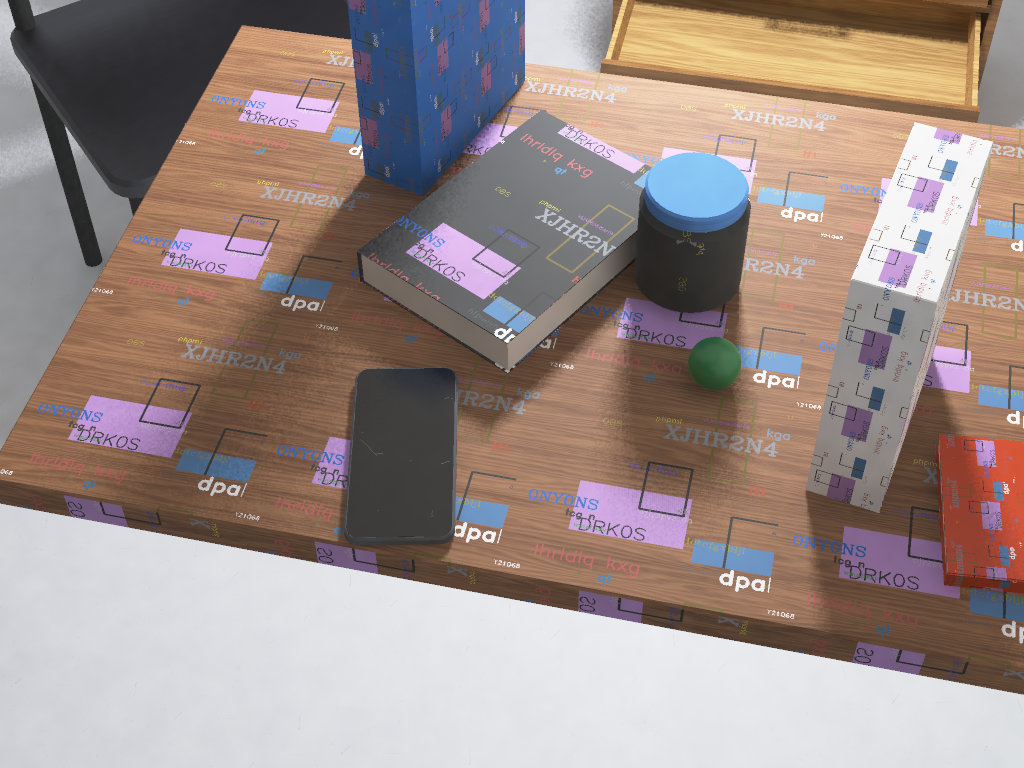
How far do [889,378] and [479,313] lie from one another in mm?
326

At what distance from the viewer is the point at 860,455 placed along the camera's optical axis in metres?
1.063

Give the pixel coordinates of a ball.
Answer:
(714, 363)

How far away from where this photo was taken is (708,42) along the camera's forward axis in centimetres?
257.0

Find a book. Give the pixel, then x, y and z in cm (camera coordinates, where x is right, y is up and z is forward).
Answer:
[513, 240], at (0.1, 11.3, 123.5)

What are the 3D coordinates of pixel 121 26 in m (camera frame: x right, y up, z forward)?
(-0.548, 0.502, 2.201)

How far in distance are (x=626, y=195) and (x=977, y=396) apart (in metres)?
0.318

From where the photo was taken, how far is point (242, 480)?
1122mm

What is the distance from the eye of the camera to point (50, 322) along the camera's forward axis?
2459 millimetres

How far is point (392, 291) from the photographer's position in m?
1.234

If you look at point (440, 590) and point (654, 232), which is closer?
point (654, 232)

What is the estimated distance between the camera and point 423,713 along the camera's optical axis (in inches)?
78.64

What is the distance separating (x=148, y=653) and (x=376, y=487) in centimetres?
106.4

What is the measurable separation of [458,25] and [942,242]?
1.534 feet

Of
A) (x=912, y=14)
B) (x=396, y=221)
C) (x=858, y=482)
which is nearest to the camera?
(x=858, y=482)

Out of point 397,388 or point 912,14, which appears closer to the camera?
point 397,388

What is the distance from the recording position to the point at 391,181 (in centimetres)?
132.8

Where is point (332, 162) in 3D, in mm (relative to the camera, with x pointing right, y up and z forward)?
(-155, 191, 1351)

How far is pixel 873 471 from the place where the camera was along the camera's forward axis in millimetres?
1069
